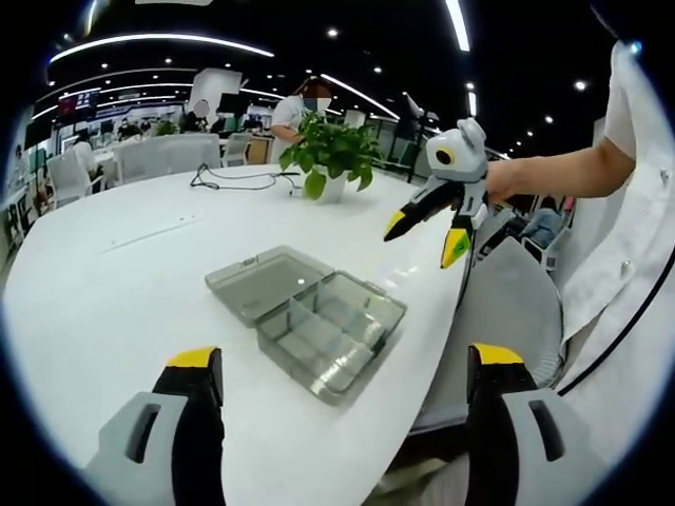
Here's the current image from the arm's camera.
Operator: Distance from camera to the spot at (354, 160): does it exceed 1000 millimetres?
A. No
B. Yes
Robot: A
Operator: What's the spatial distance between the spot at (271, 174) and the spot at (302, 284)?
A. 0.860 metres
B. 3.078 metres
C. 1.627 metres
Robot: A
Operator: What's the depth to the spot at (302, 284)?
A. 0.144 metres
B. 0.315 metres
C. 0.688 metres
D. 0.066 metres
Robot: B
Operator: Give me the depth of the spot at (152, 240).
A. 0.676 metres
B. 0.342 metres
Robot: B
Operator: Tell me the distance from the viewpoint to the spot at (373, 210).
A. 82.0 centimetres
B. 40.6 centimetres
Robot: A
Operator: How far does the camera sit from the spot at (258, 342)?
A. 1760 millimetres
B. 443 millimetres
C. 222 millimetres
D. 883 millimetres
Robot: C
